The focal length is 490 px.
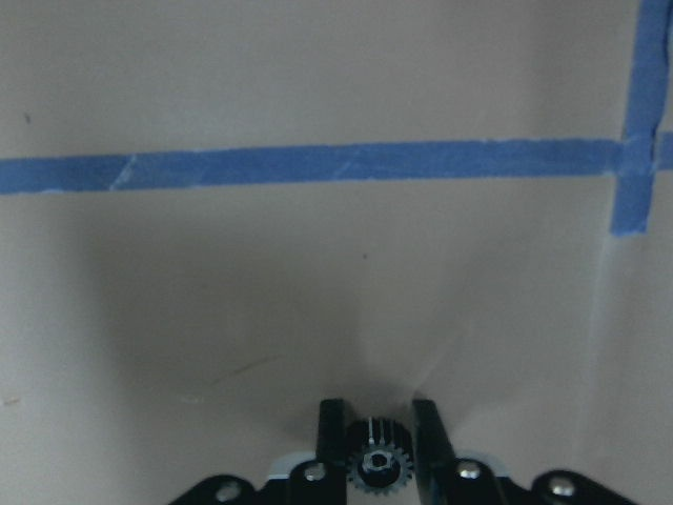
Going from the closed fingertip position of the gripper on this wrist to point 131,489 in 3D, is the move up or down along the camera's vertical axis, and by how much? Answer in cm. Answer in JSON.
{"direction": "down", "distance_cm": 2.5}

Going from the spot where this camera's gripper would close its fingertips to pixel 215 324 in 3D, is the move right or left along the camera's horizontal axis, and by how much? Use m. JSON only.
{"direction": "left", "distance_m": 0.050}

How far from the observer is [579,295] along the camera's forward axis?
14.1cm

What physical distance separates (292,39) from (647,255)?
0.11 m

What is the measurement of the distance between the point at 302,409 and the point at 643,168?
121mm

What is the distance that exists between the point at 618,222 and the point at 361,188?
72mm

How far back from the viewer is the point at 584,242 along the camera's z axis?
137mm

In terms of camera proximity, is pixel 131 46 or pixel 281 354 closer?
pixel 131 46

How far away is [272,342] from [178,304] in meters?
0.03

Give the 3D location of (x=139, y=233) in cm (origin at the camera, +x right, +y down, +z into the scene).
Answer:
(-5.8, -0.6, 14.1)

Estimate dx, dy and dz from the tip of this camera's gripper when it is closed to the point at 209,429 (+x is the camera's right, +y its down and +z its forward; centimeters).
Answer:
(-5.5, 0.0, 0.0)

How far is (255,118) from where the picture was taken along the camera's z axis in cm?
13.0

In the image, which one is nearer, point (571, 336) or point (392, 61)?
point (392, 61)

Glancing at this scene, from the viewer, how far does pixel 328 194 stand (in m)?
0.14

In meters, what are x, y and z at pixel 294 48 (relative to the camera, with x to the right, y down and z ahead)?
(-0.011, -0.053, 0.125)

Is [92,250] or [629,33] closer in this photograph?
[629,33]

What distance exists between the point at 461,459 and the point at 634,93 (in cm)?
10.2

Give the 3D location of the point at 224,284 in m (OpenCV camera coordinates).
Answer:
(-0.034, 0.009, 0.145)

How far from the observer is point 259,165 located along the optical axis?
134mm

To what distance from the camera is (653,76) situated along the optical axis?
123mm

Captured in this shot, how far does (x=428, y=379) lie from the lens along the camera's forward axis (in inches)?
5.96

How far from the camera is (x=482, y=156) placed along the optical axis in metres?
0.13

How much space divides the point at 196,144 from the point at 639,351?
0.468 feet

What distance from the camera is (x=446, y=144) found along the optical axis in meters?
0.13

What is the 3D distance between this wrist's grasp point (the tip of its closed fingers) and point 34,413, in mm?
114
